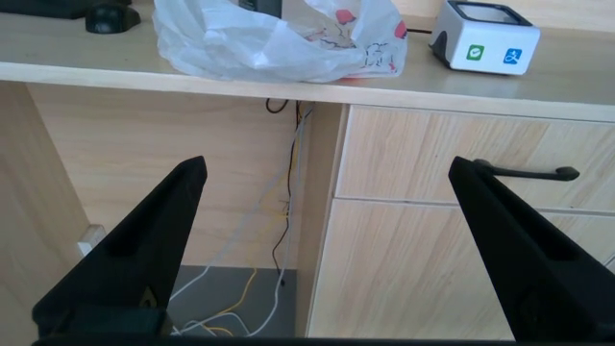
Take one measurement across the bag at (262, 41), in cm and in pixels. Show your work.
Real size ≈ 28.0 cm
Opposite edges: (159, 41), (405, 41)
Apparent size = 405 − 159 = 246 px
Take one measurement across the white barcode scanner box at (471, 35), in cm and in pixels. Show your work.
Real size ≈ 12.6 cm
Opposite edges: (432, 32), (537, 42)
Apparent size = √((537 − 432)² + (42 − 32)²) = 105 px
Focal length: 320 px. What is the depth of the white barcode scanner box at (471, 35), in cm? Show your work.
Depth = focal length × real size / apparent size = 320 × 12.6 / 105 = 38.4 cm
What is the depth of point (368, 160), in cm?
40.3
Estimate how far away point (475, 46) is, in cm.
37.1
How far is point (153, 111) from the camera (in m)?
0.839
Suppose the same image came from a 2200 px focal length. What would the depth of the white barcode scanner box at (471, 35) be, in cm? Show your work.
Depth = focal length × real size / apparent size = 2200 × 12.6 / 105 = 264.0 cm
